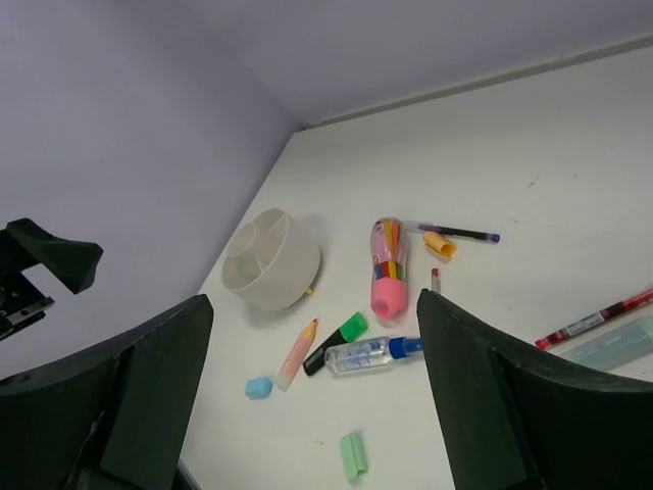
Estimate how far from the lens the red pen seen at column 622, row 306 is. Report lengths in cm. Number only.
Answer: 32.7
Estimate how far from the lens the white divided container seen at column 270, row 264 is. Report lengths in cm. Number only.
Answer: 55.5
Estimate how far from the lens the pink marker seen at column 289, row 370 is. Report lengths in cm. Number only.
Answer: 54.5
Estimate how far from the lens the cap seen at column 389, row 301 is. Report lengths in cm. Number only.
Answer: 46.1
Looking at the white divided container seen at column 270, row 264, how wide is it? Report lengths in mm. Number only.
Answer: 141
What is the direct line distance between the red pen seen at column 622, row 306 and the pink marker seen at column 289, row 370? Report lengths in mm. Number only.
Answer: 385
